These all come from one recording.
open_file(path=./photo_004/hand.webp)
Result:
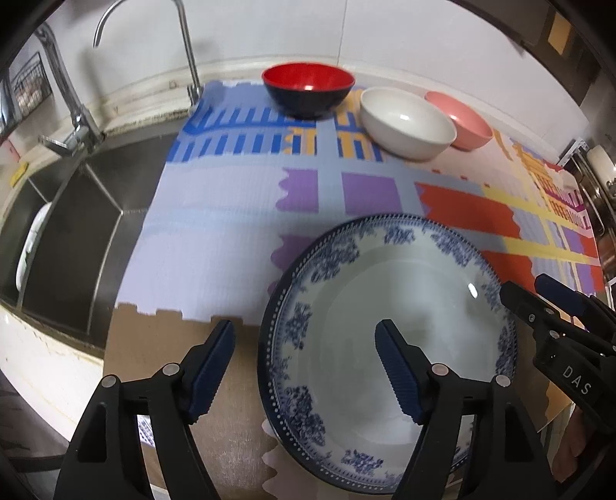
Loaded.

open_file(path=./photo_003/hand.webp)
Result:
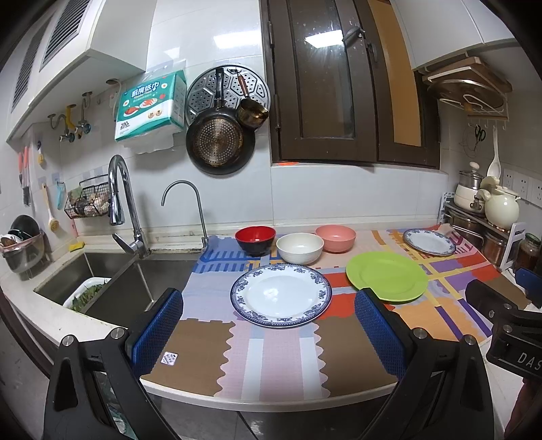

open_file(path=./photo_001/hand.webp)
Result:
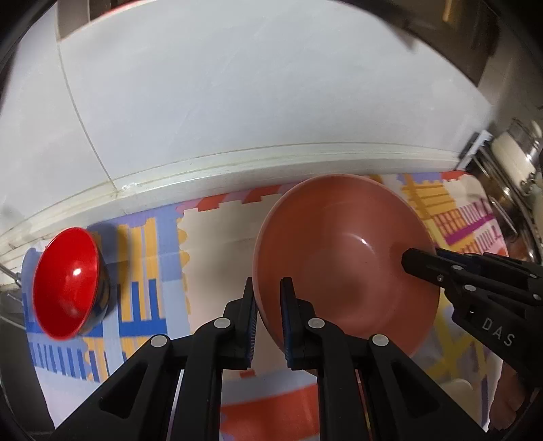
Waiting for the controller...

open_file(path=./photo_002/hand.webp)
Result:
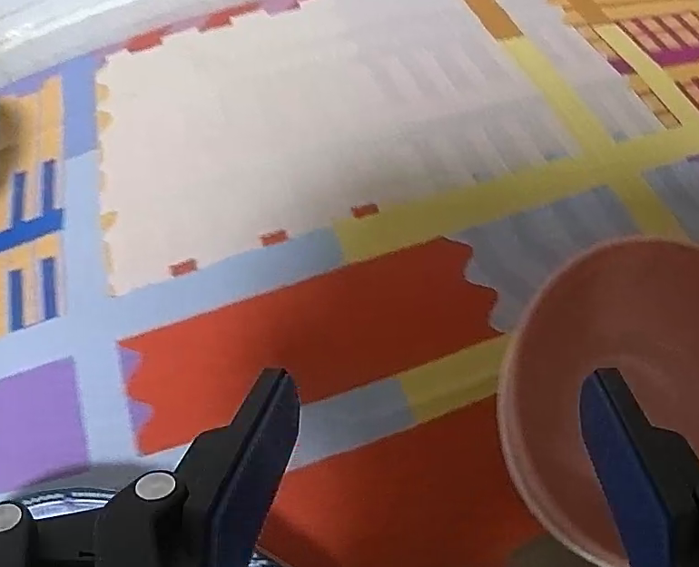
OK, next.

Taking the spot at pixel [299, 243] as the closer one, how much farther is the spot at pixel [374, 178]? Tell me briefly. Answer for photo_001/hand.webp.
Approximately 0.153 meters.

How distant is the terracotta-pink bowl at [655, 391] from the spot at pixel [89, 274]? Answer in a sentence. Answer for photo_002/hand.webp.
I'd say 0.282 meters.

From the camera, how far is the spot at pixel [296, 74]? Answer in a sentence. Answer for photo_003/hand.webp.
I'd estimate 0.578 meters.

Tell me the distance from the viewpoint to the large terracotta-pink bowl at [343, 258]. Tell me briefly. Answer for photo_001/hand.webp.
Somewhere near 0.153 meters.

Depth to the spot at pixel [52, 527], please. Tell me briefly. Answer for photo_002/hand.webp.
Approximately 0.076 meters.

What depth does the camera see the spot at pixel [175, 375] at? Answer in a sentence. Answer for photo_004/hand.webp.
The camera is 0.066 meters from the spot at pixel [175, 375].

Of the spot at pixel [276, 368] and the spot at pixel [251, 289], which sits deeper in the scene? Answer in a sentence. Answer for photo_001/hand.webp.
The spot at pixel [276, 368] is more distant.

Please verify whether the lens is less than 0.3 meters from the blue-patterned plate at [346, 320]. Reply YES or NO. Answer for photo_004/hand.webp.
YES.

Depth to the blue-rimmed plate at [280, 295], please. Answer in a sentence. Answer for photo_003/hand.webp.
The camera is 0.439 meters from the blue-rimmed plate at [280, 295].

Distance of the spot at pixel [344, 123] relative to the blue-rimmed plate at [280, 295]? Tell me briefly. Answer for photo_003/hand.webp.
Roughly 0.591 meters.

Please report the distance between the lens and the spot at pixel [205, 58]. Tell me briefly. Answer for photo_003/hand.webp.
0.508 meters from the camera.

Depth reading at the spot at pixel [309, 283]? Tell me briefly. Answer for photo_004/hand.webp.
Approximately 0.159 meters.

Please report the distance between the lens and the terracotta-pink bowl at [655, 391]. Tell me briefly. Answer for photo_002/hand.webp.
Depth: 0.199 meters.

